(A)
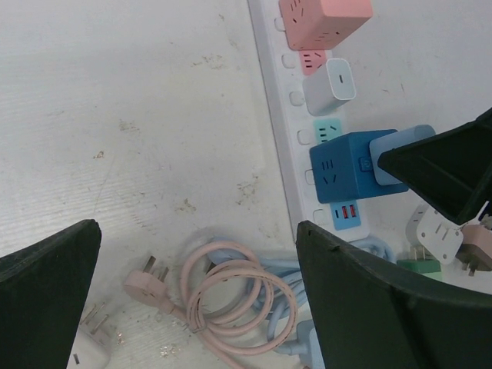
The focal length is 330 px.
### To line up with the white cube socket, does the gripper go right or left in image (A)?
Right

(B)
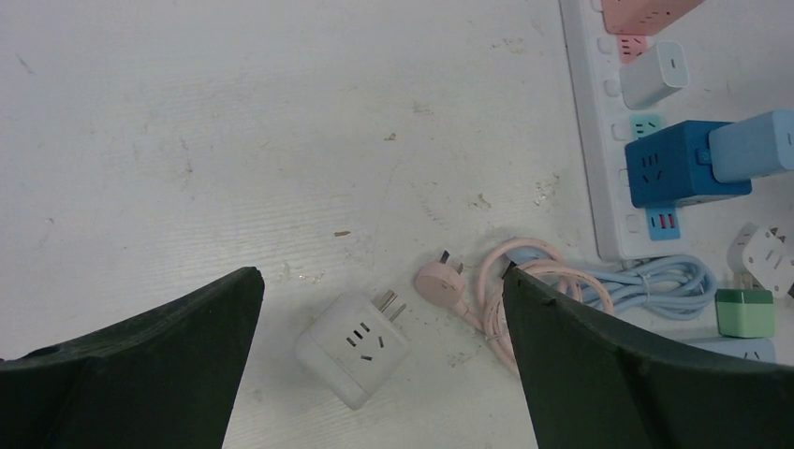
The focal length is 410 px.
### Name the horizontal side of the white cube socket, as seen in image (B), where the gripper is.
Left

